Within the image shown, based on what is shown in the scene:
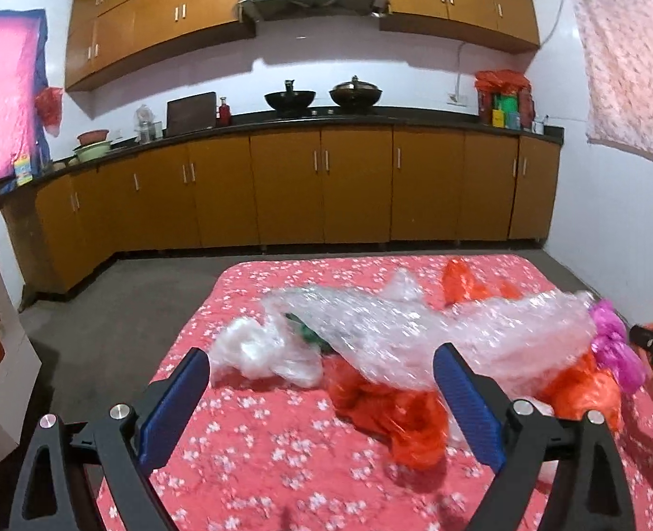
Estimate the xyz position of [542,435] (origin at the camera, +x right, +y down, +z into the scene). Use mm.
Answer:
(55, 43, 50)

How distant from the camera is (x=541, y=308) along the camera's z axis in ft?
0.560

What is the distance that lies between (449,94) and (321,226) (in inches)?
54.64

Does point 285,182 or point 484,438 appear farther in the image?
point 285,182

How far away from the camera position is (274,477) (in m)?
0.168

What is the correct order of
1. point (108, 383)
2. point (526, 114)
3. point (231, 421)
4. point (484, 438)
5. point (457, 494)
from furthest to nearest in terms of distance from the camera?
point (526, 114), point (108, 383), point (231, 421), point (457, 494), point (484, 438)

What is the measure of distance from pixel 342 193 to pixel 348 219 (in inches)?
6.07

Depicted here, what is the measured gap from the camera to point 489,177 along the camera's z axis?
1.472 meters

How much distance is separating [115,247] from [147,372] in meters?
1.286

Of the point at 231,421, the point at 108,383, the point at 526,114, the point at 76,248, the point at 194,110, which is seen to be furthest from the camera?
the point at 194,110

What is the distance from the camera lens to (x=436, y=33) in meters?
1.487

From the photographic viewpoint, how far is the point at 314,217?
1626mm

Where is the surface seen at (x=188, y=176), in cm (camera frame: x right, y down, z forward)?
(-79.8, -51.9, 151.0)

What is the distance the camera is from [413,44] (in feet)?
5.229

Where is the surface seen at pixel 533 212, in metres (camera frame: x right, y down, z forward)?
(1.352, -0.347, 1.539)

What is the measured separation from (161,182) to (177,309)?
0.800 metres

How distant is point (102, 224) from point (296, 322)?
201.5 cm

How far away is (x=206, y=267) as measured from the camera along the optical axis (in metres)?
1.671

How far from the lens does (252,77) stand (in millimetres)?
1726

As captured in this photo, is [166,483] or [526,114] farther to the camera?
[526,114]

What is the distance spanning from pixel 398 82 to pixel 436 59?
1.244 feet

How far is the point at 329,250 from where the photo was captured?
1.758 meters

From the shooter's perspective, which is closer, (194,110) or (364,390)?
(364,390)
